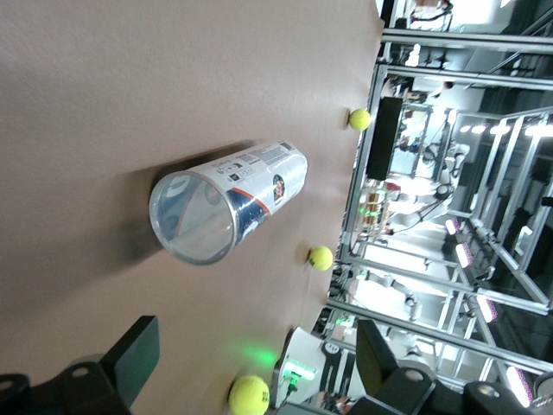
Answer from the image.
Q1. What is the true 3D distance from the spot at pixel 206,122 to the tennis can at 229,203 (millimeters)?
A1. 107

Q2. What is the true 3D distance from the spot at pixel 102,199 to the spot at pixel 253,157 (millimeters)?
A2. 144

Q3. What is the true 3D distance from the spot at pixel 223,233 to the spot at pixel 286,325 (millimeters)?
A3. 682

